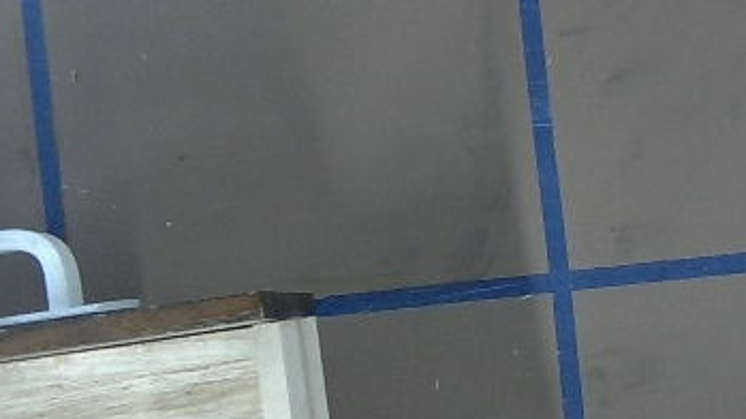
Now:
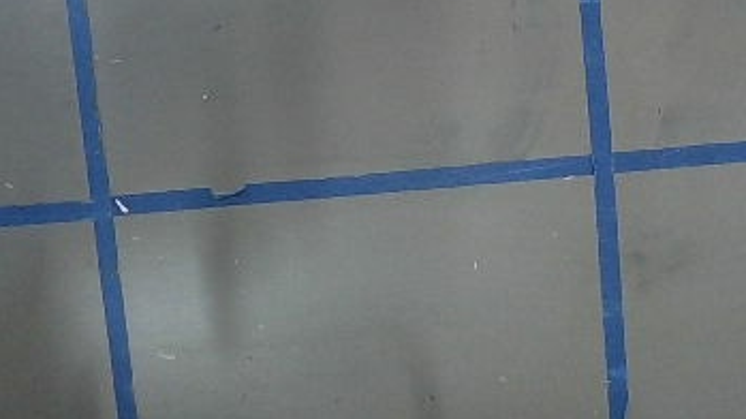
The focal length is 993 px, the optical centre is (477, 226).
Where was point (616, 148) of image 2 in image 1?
[573, 266]
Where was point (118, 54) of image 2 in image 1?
[85, 185]
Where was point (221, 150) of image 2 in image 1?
[184, 276]
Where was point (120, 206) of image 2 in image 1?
hidden
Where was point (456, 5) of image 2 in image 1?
[412, 131]
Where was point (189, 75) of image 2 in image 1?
[153, 204]
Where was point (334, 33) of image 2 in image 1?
[294, 160]
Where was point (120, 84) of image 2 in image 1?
[87, 214]
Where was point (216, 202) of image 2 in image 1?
hidden
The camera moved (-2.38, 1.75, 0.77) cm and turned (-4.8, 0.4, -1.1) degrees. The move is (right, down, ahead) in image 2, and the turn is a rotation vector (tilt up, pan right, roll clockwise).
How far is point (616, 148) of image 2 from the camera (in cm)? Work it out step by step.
Same point in image 1: (573, 266)
Lens distortion: small
Without the rotation = (573, 266) rotated by (4.8, -0.4, 1.1) degrees = (566, 185)
Disparity in x = 566 - 616 = -50 px
Pixels from centre = 566 - 477 = 89 px
Depth = (focal length × move right - pixels from centre × move ahead) / disparity = (993 × (-2.38) - 89 × 0.77) / (-50) = (-2363.34 - 68.53) / (-50) = -2431.87 / (-50) = 48.6 cm
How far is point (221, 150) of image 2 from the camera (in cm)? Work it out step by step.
Same point in image 1: (184, 276)
Lens distortion: small
Without the rotation = (184, 276) rotated by (4.8, -0.4, 1.1) degrees = (176, 187)
Disparity in x = 176 - 221 = -45 px
Pixels from centre = 176 - 477 = -301 px
Depth = (focal length × move right - pixels from centre × move ahead) / disparity = (993 × (-2.38) - (-301) × 0.77) / (-45) = (-2363.34 - (-231.77)) / (-45) = -2131.57 / (-45) = 47.4 cm
